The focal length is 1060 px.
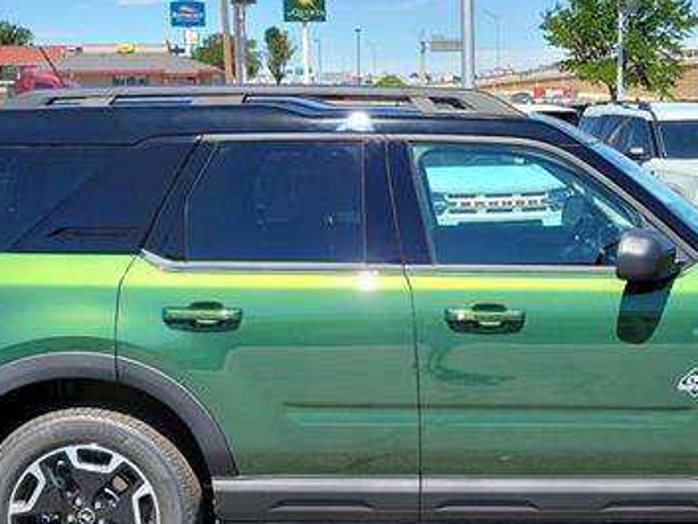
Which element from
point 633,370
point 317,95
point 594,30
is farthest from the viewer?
point 594,30

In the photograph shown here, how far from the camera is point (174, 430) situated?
3865 millimetres

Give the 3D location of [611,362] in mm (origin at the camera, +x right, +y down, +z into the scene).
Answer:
(890, 341, 3503)

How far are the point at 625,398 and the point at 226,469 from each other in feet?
4.63

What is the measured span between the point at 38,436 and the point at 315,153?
1380 millimetres

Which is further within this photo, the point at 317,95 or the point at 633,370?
the point at 317,95

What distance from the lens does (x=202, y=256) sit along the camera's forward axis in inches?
148

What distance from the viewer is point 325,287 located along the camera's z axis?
363cm

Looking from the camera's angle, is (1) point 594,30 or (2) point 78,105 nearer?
(2) point 78,105

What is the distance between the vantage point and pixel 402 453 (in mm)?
3642

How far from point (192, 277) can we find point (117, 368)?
0.40 metres

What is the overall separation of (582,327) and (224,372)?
4.02ft

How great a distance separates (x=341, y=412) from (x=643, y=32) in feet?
128

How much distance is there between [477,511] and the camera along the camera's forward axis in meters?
3.66

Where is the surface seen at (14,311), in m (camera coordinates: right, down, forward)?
(-1.13, 0.17, 3.75)

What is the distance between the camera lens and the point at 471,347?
3.54m

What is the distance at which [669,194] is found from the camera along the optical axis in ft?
12.9

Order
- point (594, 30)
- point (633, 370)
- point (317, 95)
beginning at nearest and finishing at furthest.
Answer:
point (633, 370) < point (317, 95) < point (594, 30)

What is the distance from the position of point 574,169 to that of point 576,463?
1.05 m

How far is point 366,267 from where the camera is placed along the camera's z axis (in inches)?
144

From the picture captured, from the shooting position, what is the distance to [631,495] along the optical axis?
357cm

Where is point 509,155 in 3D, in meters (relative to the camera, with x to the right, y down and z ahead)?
(0.58, -0.39, 3.79)
